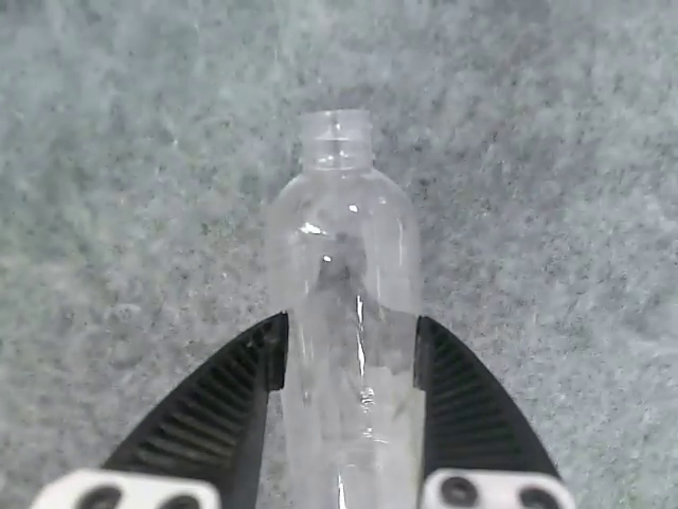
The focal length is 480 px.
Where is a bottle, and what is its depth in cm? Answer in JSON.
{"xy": [342, 230], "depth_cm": 13.7}
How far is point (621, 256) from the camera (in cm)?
16.5
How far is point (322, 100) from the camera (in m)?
0.14
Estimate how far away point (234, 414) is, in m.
0.10
